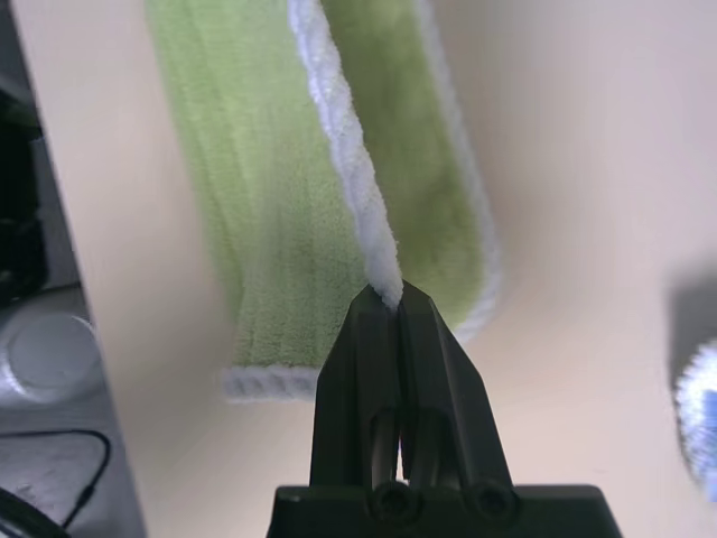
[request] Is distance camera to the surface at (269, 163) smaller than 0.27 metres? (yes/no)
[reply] yes
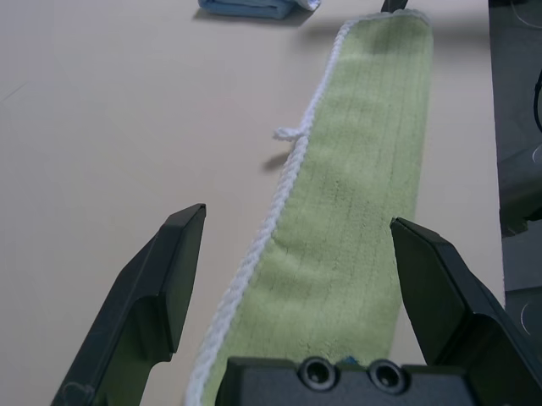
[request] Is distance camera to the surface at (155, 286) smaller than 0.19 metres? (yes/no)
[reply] yes
